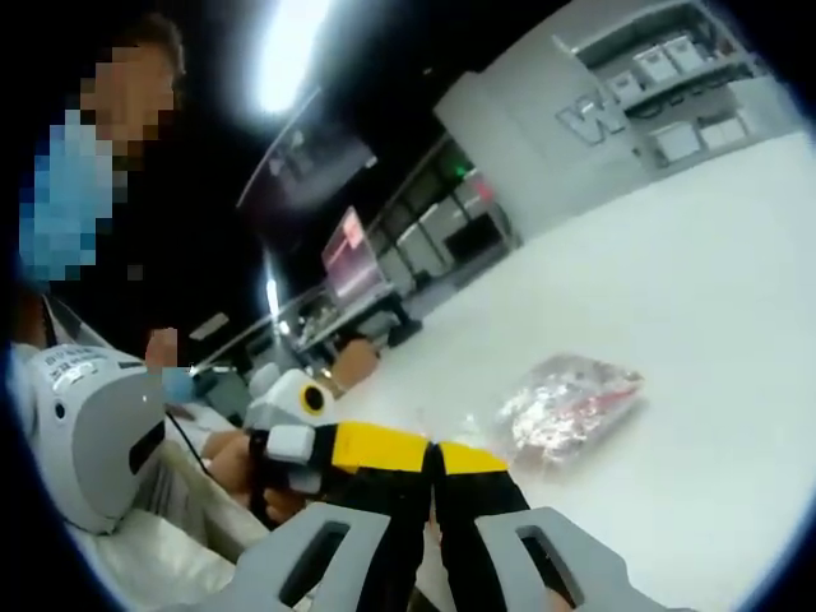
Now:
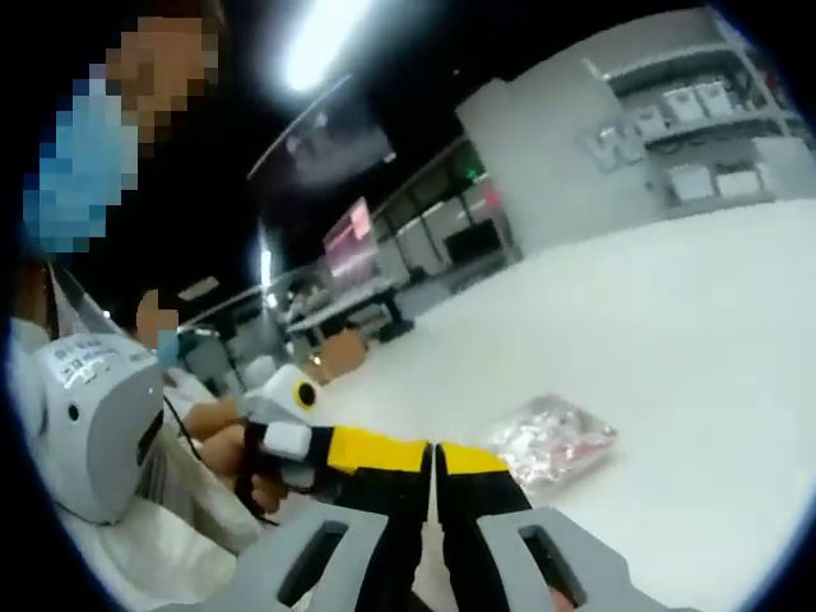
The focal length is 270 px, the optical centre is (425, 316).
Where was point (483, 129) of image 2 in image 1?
[464, 124]
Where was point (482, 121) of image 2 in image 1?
[462, 117]
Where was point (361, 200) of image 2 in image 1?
[350, 209]
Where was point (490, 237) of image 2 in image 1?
[489, 230]
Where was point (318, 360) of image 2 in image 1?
[329, 373]
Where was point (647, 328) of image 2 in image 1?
[654, 275]
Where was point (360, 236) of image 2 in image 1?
[354, 245]
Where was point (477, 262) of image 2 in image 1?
[480, 256]
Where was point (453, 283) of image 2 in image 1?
[458, 280]
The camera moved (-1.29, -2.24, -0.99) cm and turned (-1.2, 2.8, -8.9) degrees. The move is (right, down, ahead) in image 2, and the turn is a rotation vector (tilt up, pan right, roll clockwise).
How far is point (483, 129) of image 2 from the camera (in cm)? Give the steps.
In image 1: (464, 124)
Lens distortion: too large to triangulate
Depth ≈ 258.6 cm
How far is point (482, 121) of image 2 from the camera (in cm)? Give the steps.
In image 1: (462, 117)
Lens distortion: too large to triangulate
Depth ≈ 254.5 cm
